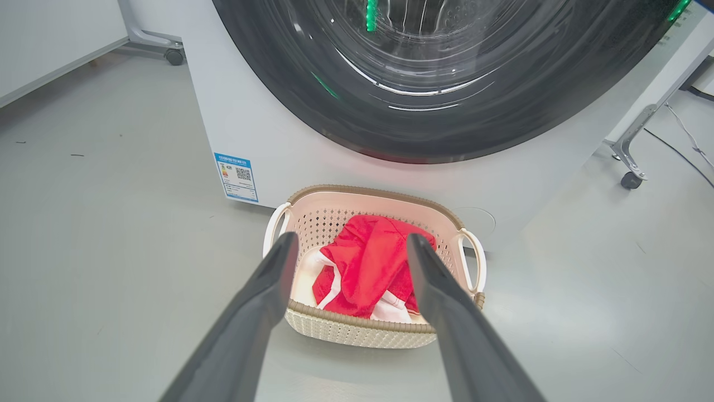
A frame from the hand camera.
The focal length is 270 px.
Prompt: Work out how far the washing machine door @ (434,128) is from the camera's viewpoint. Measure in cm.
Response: Approx. 33.6cm.

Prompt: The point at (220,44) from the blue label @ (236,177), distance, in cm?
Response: Approx. 22.1cm.

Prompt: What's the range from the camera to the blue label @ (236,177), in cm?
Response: Approx. 48.5cm.

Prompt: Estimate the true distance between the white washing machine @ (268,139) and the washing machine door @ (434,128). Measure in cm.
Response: Approx. 24.5cm.

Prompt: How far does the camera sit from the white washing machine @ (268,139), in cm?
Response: Approx. 41.4cm.

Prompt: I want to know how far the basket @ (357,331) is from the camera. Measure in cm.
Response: Approx. 31.2cm.

